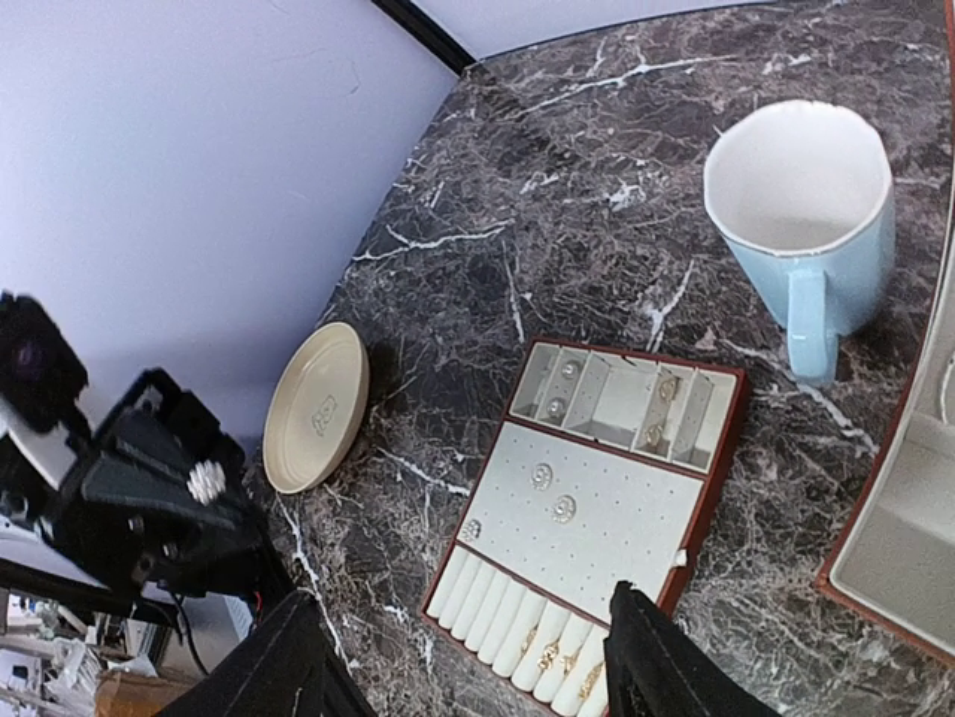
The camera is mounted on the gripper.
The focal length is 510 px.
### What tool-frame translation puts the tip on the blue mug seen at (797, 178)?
right: 15 centimeters / up: 8 centimeters / forward: 15 centimeters

